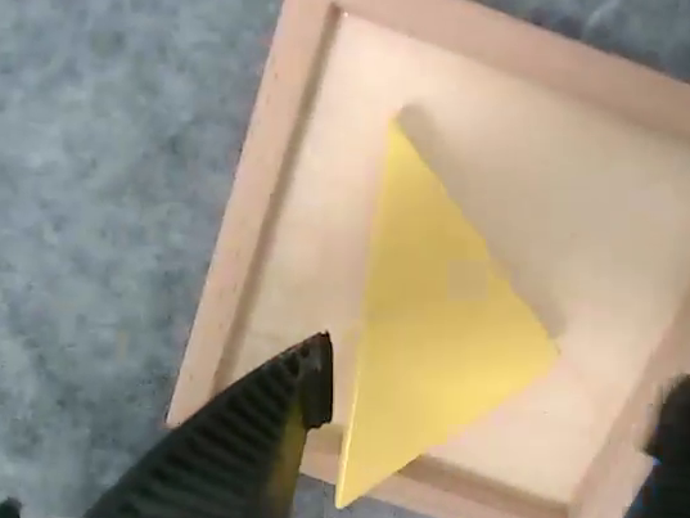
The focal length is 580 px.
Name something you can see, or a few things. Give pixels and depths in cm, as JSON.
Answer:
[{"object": "square wooden tray", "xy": [252, 228], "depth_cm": 15.3}, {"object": "yellow triangle", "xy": [443, 325], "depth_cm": 14.9}]

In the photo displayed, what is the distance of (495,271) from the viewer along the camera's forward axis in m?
0.15

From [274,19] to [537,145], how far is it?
0.228 feet

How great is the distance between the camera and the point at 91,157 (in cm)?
15.7

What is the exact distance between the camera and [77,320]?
0.574 ft

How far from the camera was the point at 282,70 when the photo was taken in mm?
140

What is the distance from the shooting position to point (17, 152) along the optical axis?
15.9 centimetres

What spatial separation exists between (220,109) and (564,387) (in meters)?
0.12

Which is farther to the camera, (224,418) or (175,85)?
(175,85)

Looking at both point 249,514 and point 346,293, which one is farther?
point 346,293

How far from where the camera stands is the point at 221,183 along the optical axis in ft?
0.51

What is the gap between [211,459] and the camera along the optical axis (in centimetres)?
9.0

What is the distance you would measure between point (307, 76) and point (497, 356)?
8.6 cm

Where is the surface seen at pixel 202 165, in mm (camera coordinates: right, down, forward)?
(-37, -25, 153)

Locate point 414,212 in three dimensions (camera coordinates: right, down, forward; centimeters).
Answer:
(1.7, -1.1, 14.1)

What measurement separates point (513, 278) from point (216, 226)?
8.0 centimetres

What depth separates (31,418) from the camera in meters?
0.19

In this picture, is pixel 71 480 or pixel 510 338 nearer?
pixel 510 338
